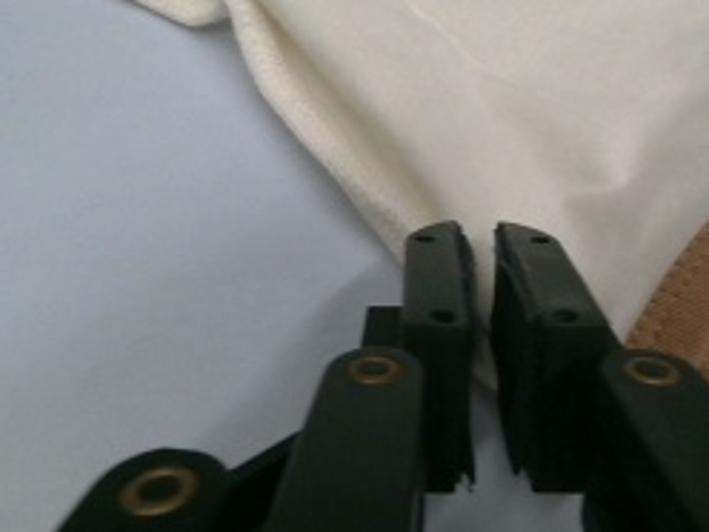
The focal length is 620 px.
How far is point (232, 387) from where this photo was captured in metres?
0.105

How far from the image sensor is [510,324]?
0.282 feet

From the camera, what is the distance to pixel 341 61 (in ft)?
0.383

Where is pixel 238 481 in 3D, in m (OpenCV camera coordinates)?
(-0.012, 0.022, 0.065)

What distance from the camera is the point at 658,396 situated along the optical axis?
0.208 ft

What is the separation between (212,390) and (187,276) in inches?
0.83

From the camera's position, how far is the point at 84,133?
12.6 cm

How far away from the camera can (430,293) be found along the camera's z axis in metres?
0.082

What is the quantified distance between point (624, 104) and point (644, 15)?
1.18 inches

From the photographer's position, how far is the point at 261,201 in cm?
11.9

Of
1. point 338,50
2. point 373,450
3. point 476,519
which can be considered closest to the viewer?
point 373,450

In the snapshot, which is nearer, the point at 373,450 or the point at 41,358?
the point at 373,450

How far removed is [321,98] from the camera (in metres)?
0.114

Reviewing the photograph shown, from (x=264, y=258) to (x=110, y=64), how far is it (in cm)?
5.5

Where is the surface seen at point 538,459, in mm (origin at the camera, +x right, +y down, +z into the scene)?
(24, 25, 78)

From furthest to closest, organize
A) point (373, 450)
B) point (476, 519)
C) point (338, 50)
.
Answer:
point (338, 50)
point (476, 519)
point (373, 450)

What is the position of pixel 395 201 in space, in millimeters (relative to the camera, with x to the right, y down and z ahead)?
(7, -11, 108)

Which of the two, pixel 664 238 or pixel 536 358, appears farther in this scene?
pixel 664 238

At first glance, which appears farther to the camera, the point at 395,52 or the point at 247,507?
the point at 395,52

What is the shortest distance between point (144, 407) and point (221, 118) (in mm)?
56

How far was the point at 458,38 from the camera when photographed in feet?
0.426

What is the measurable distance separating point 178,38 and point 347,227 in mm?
59
